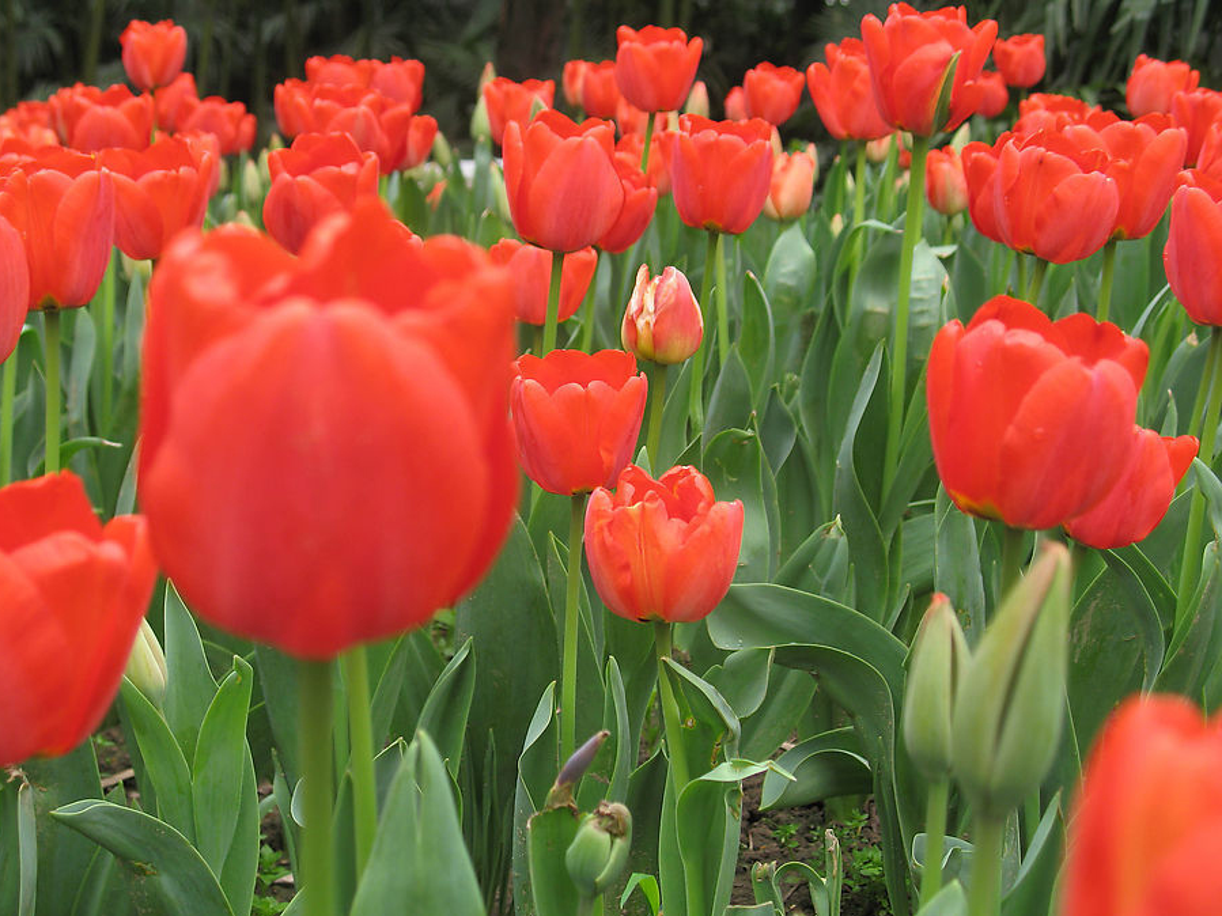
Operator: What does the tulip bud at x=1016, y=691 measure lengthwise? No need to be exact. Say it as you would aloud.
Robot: five centimetres
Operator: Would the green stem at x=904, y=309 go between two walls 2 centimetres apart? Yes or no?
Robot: yes
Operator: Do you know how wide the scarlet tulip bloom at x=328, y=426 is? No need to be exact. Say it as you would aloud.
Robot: six centimetres
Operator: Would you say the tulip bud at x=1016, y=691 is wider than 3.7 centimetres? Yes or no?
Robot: no
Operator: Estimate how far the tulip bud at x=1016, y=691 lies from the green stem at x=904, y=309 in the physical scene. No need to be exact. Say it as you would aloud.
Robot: sixty-three centimetres
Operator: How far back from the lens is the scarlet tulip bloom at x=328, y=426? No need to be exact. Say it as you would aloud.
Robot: thirty-seven centimetres
